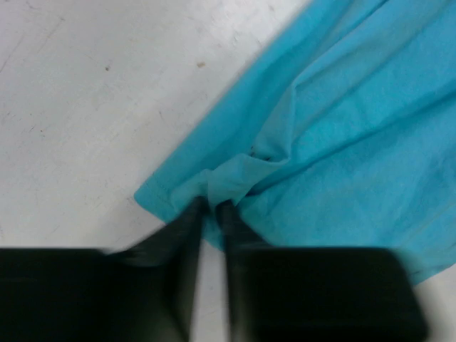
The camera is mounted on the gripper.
### Would moving the gripper 1 centimeter in its pointing direction leave it still before the turquoise cloth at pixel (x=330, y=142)? True or false?
true

### Check whether the end effector's approach axis comes within 3 centimeters of the turquoise cloth. True or false?
false

